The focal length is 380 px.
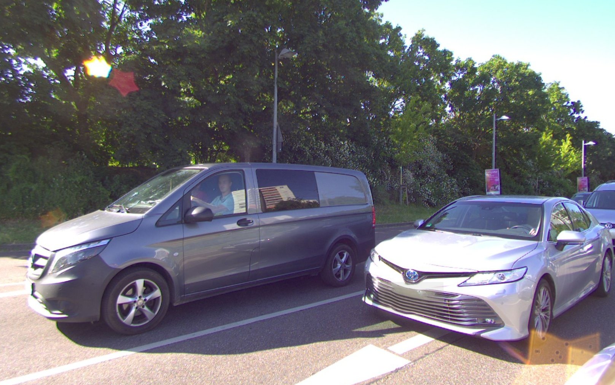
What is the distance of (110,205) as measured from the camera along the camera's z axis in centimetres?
482

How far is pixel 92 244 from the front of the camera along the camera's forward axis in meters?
3.60

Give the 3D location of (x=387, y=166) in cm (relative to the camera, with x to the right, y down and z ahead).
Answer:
(522, -164, 2540)

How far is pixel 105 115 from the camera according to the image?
11.4 metres

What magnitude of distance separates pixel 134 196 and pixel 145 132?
8.13 m

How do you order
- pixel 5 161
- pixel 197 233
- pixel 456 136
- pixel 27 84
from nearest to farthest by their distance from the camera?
pixel 197 233
pixel 27 84
pixel 5 161
pixel 456 136

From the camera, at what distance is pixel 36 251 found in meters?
3.99

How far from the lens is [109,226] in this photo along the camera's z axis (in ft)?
12.4

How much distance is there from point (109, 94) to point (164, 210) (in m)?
8.89

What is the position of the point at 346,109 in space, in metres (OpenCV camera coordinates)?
(1.58, -3.20, 15.36)

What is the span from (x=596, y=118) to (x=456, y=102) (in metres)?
36.2

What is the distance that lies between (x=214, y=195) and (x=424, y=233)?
308 centimetres

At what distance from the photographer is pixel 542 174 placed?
1687 inches

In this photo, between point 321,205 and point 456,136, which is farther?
point 456,136

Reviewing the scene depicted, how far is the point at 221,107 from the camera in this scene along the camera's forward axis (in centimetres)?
1345

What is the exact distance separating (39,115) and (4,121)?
1.16m

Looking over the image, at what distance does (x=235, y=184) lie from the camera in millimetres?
5164

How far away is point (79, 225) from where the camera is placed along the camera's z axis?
3782 millimetres

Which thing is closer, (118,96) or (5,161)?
(118,96)

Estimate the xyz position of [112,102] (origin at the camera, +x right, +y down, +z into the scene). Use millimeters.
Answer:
(-5935, -2625, 11118)

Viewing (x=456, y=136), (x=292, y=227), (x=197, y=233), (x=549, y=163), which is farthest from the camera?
(x=549, y=163)

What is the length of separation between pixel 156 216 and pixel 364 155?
1968 cm

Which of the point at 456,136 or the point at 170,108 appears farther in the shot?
the point at 456,136
